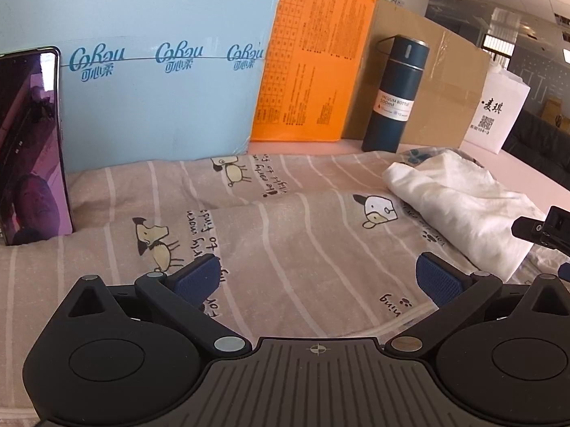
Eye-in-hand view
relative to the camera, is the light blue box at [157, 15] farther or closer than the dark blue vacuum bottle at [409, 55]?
closer
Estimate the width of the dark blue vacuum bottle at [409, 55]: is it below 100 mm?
yes
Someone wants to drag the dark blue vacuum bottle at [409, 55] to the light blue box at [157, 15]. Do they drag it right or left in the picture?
left
